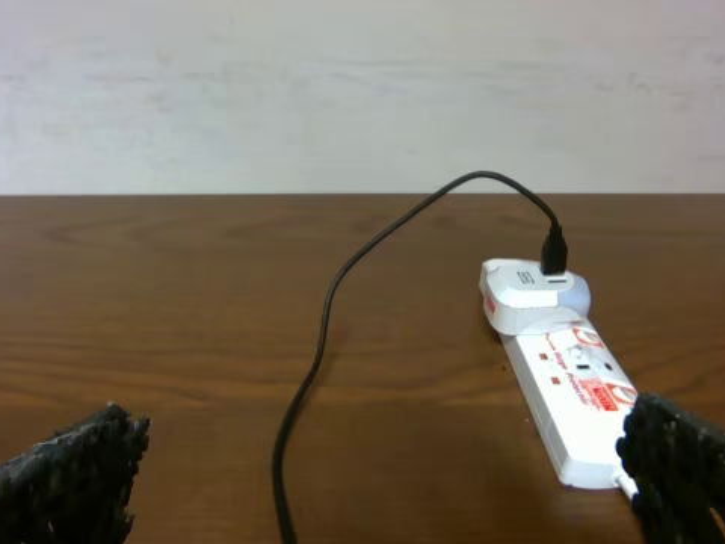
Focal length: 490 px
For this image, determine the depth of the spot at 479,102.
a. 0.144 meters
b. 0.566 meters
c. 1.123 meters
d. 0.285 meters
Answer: b. 0.566 meters
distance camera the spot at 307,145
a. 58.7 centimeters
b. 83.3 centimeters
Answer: a. 58.7 centimeters
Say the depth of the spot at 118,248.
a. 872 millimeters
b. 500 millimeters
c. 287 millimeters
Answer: b. 500 millimeters
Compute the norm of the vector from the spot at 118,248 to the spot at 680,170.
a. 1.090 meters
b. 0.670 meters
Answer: b. 0.670 meters
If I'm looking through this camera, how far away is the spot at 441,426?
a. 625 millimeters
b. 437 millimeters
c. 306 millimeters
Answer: c. 306 millimeters
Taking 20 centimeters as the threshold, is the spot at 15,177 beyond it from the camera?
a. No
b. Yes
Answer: b. Yes
